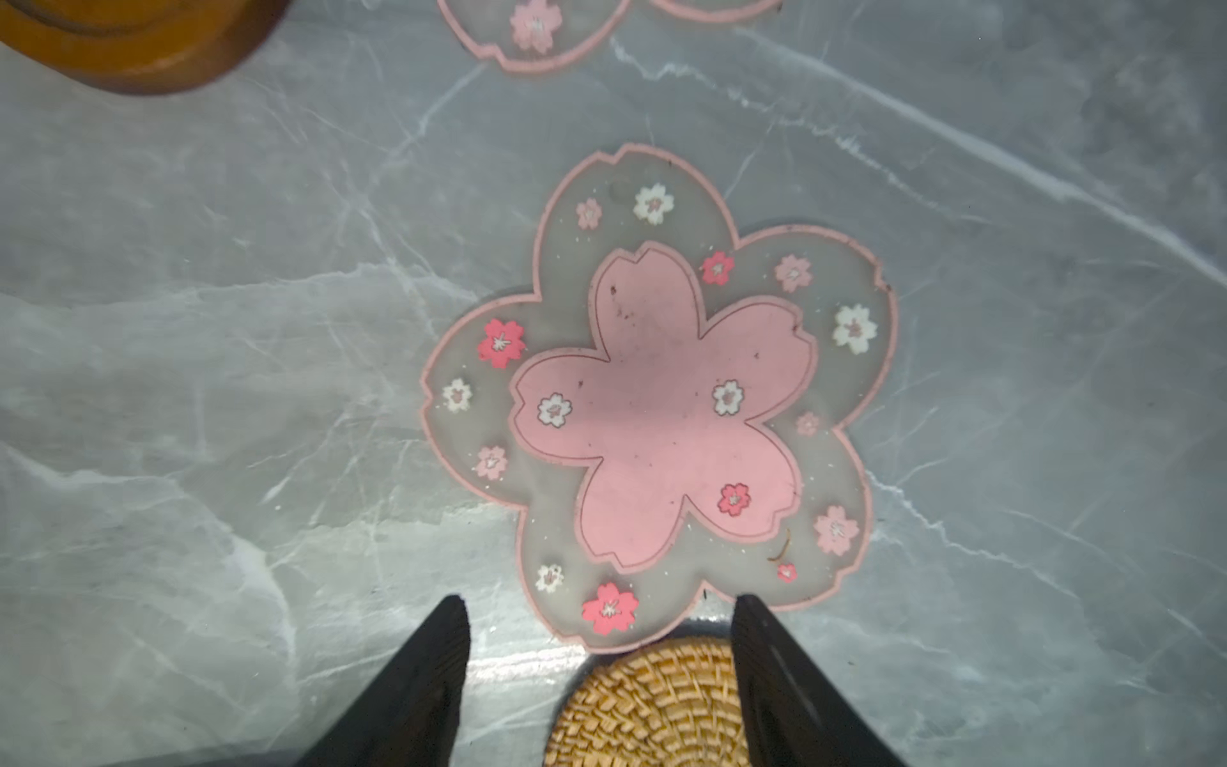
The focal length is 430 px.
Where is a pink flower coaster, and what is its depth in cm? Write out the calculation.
Pixel: (664, 398)
Endpoints: (458, 321), (871, 516)
Size in pixels = √((871 - 458)² + (516 - 321)²) = 457 px
Real size ≈ 15.4 cm
Depth = focal length × real size / size in pixels = 430 × 15.4 / 457 = 14.5 cm
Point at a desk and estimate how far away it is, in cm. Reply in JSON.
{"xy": [199, 398], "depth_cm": 14.3}
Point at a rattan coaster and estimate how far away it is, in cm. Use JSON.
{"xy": [650, 710], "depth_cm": 14.8}
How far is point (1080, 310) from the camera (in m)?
0.143
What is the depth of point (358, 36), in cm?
13.4
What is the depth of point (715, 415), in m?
0.145
